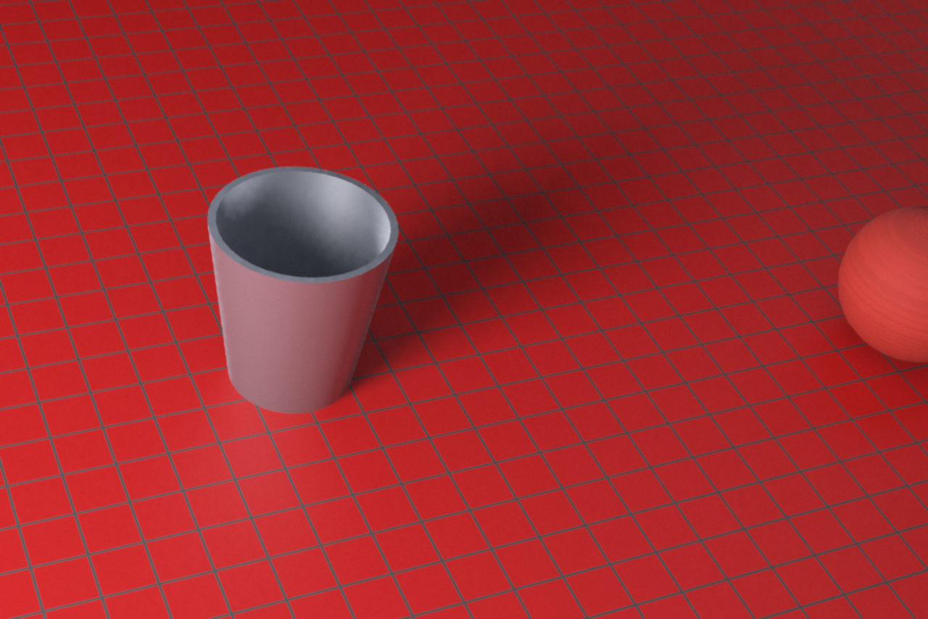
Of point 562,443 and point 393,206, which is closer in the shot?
point 562,443

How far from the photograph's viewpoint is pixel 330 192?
1.970ft

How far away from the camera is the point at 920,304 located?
639 mm

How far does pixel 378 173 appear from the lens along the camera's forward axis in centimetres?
73.3

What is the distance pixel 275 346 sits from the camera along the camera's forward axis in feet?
1.88

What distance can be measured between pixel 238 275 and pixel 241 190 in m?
0.05

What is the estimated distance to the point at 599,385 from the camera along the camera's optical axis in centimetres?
63.9

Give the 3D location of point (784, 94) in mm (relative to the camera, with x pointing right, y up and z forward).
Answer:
(177, 118, 844)

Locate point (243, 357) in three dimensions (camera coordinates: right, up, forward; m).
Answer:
(-0.084, -0.018, 0.586)

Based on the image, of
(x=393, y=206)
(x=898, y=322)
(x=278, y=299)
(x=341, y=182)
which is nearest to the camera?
(x=278, y=299)

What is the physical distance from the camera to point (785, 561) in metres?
0.58

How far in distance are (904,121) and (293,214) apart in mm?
393

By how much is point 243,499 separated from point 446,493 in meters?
0.08

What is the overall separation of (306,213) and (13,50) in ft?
0.82

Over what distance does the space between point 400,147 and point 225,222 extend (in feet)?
0.61

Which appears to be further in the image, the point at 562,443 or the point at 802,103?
the point at 802,103

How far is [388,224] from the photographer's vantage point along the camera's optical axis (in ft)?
1.91

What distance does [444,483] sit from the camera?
0.58 metres

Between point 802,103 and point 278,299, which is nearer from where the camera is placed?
point 278,299

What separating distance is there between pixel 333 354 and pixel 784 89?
0.38 m

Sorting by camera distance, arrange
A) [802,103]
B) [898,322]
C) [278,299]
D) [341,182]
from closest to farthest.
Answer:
[278,299], [341,182], [898,322], [802,103]

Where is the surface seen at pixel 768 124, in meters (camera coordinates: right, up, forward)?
(0.163, 0.099, 0.818)

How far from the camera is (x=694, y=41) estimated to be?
0.88 meters
